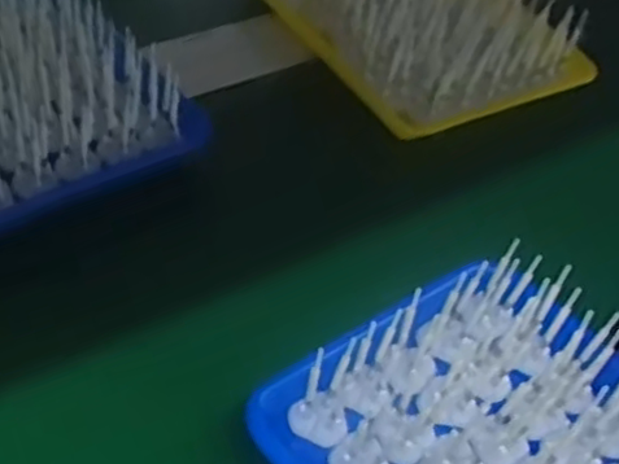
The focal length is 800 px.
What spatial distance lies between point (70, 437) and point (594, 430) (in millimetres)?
498

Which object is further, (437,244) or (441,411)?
(437,244)

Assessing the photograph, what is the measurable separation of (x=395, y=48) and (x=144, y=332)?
0.363m

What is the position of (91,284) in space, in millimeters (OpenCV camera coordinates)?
(-222, 53, 784)

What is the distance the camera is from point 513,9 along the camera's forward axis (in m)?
0.820

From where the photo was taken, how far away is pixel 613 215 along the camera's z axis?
1729mm

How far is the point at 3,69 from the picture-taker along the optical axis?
0.640 metres

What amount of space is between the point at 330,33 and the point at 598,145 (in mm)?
1063

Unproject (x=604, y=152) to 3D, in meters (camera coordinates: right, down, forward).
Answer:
(0.569, -0.151, 1.722)

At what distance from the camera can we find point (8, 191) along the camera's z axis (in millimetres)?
599

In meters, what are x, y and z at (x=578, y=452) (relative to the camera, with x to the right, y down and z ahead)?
(0.163, 0.139, 0.518)

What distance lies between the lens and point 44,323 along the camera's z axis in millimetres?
776

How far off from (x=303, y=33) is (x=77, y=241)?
1.026ft

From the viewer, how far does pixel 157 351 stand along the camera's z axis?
798 mm

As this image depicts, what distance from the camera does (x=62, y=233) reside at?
0.770 m

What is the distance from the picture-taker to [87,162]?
0.639m

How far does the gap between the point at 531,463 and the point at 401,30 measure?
1.409 feet

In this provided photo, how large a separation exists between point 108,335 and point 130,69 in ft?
0.901

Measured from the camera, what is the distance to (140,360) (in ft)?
2.612
